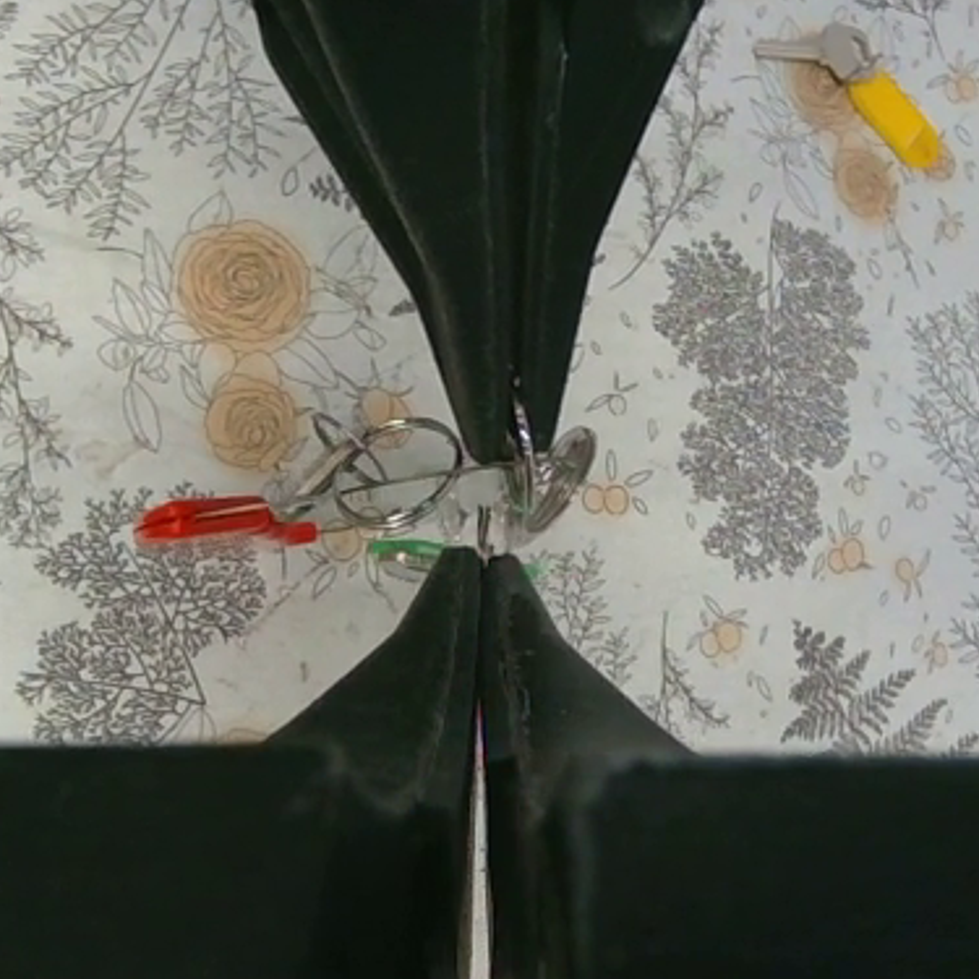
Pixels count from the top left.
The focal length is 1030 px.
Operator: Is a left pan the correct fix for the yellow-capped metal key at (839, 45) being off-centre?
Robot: no
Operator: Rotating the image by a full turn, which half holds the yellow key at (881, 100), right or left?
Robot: right
